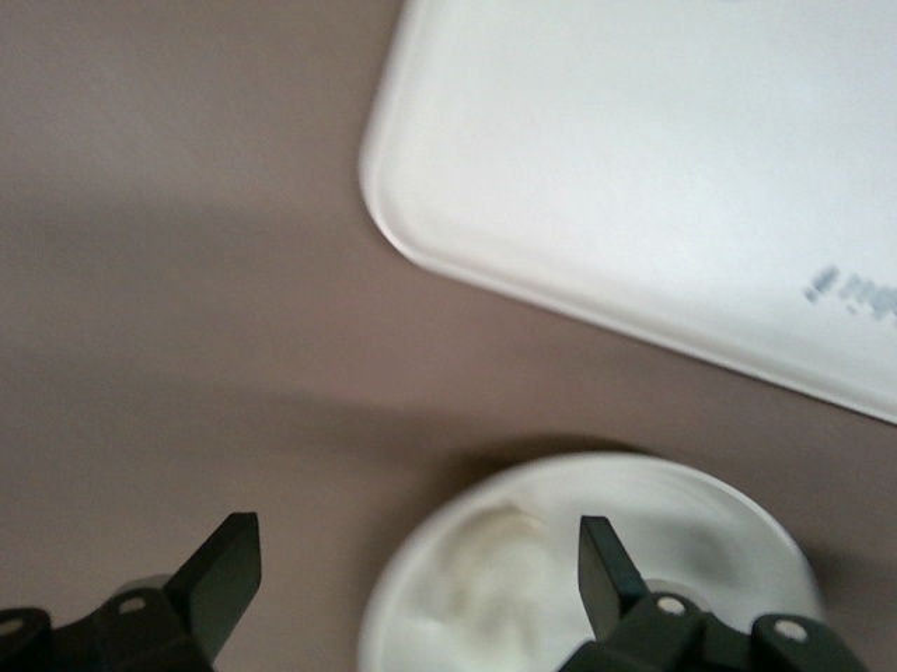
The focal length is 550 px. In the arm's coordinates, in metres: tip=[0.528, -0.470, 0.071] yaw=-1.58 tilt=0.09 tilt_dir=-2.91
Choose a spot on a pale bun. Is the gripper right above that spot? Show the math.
Pale bun: at (495, 585)
Where the gripper would land: (425, 456)
Gap right in the image ≈ 0.030 m
Gap up in the image ≈ -0.057 m
Image right, in the arm's axes = (cos(yaw), sin(yaw)) = (cos(-1.58), sin(-1.58)) = (-0.009, -1.000)
Image up, in the arm's axes = (-sin(yaw), cos(yaw)) = (1.000, -0.009)
Move = gap right × image right + gap up × image up = 0.030 × (-0.009, -1.000) + (-0.057) × (1.000, -0.009) = (-0.057, -0.029) m
New position = tip + move = (0.528, -0.470) + (-0.057, -0.029) = (0.471, -0.499) m
Length of the move = √((-0.057)² + (-0.029)²) = 0.064 m
Lined up (within 0.02 m)? 0.064 ≥ 0.02, so no
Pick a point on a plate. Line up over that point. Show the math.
Plate: at (547, 546)
Where the gripper would land: (425, 456)
Gap right in the image ≈ 0.052 m
Gap up in the image ≈ -0.040 m
Image right, in the arm's axes = (cos(yaw), sin(yaw)) = (cos(-1.58), sin(-1.58)) = (-0.009, -1.000)
Image up, in the arm's axes = (-sin(yaw), cos(yaw)) = (1.000, -0.009)
Move = gap right × image right + gap up × image up = 0.052 × (-0.009, -1.000) + (-0.040) × (1.000, -0.009) = (-0.040, -0.052) m
New position = tip + move = (0.528, -0.470) + (-0.040, -0.052) = (0.488, -0.522) m
Length of the move = √((-0.040)² + (-0.052)²) = 0.066 m
Lined up before the move (within 0.02 m)? 0.066 ≥ 0.02, so no
